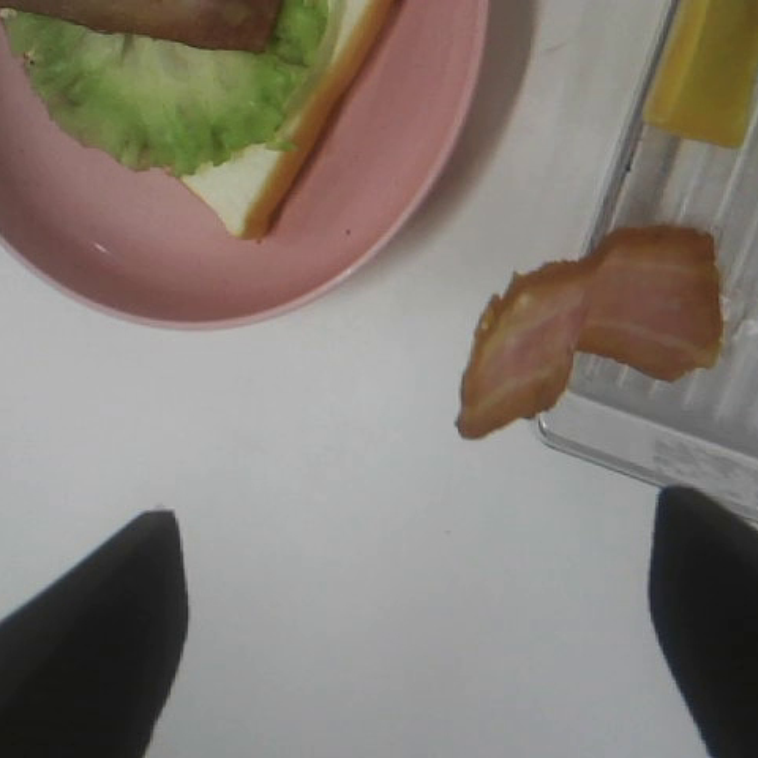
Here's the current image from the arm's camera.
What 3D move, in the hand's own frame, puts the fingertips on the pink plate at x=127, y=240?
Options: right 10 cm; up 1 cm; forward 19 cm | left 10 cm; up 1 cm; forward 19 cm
left 10 cm; up 1 cm; forward 19 cm
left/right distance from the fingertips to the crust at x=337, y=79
left 2 cm
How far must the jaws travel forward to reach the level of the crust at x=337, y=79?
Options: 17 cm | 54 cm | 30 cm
17 cm
